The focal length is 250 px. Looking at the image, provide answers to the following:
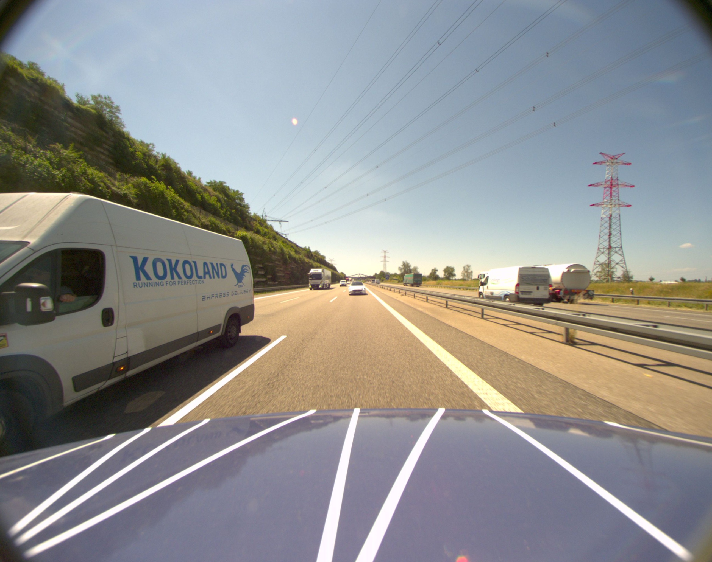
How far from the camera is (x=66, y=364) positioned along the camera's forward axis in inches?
102

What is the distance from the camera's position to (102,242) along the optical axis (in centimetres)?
310

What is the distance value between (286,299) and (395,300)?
10.2 metres

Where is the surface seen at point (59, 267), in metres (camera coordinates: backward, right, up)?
(-2.65, -3.16, 0.17)

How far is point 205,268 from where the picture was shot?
5107 millimetres

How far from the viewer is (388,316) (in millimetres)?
11067

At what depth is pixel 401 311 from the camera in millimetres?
12844

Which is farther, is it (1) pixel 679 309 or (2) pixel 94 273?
(1) pixel 679 309

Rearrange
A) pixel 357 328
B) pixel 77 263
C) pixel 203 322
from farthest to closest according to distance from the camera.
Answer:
pixel 357 328 → pixel 203 322 → pixel 77 263

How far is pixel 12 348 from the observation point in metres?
2.22

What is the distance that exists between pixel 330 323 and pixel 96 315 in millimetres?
7305

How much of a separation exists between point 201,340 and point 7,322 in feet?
8.81

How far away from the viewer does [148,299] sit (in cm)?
362

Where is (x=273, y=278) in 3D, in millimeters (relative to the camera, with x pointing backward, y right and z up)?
(-48546, -16253, 964)

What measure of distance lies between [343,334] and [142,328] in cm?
499

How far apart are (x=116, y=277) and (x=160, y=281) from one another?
0.67 m

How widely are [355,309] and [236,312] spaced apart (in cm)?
853

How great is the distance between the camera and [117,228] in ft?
11.0

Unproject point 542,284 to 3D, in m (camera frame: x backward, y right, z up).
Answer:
(-12.27, 9.08, -0.04)

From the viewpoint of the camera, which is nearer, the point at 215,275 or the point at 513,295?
the point at 215,275

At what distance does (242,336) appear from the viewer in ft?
24.9

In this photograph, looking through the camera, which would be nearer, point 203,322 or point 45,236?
point 45,236

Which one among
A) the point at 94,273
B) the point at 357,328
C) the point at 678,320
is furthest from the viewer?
the point at 678,320
